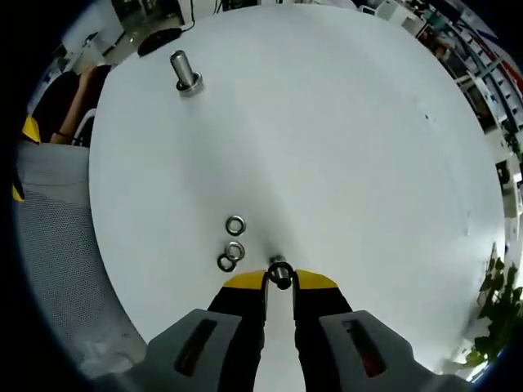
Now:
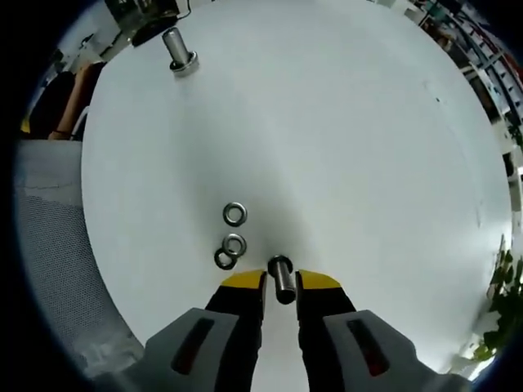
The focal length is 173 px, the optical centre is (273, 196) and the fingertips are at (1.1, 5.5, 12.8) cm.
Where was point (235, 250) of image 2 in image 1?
[235, 255]
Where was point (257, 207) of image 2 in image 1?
[254, 217]
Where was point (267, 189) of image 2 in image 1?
[263, 203]
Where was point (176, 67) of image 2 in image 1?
[183, 88]
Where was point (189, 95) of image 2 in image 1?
[195, 115]
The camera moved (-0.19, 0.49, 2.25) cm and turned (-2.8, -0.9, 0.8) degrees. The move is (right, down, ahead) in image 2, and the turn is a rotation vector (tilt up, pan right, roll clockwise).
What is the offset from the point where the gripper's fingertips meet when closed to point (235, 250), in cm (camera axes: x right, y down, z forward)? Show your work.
Same point in image 1: (235, 255)
Lens distortion: small
Without the rotation = (235, 255) rotated by (2.8, 0.9, -0.8) degrees = (239, 246)
Disparity in x = 239 - 235 = 4 px, too small to triangulate
Depth by eye ~ 12.8 cm
Right of the camera ~ -3.0 cm
Down from the camera ~ 4.2 cm
From the fingertips = (right, down, depth) - fingertips = (-3.0, 4.2, 12.8) - (1.1, 5.5, 12.8) = (-4.1, -1.3, 0.0) cm
Between the fingers? maybe
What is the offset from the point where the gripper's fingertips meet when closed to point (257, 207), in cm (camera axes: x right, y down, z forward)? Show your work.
Same point in image 1: (254, 217)
Lens distortion: small
Without the rotation = (254, 217) rotated by (2.8, 0.9, -0.8) degrees = (257, 209)
Disparity in y = 209 - 207 = 2 px, too small to triangulate
Depth by eye ~ 13.3 cm
Right of the camera = (x - centre x) * depth / focal length = (257 - 273) * 13.3 / 173 = -1.2 cm
Down from the camera = (y - centre y) * depth / focal length = (207 - 196) * 13.3 / 173 = 0.8 cm
From the fingertips = (right, down, depth) - fingertips = (-1.2, 0.8, 13.3) - (1.1, 5.5, 12.8) = (-2.3, -4.7, 0.5) cm
Between the fingers? no
